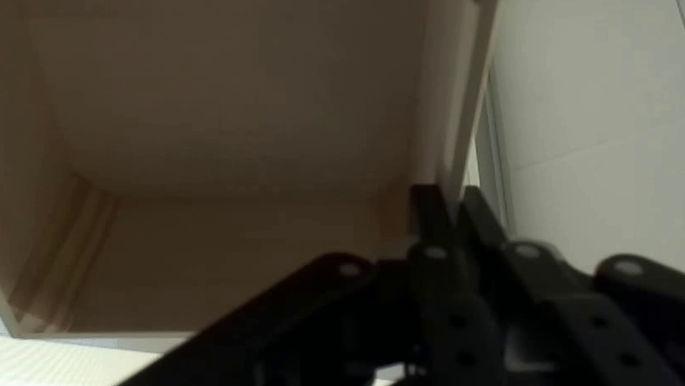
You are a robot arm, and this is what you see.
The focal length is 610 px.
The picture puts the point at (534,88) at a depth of 166.9 centimeters.
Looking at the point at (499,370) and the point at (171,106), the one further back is the point at (171,106).
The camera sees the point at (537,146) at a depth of 163.4 centimeters.
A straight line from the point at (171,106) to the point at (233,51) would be 3.1 centimeters long.
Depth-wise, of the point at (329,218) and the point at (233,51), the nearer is the point at (233,51).
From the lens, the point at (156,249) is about 22.2 centimeters away.
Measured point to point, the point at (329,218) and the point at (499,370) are 15.5 centimeters apart.
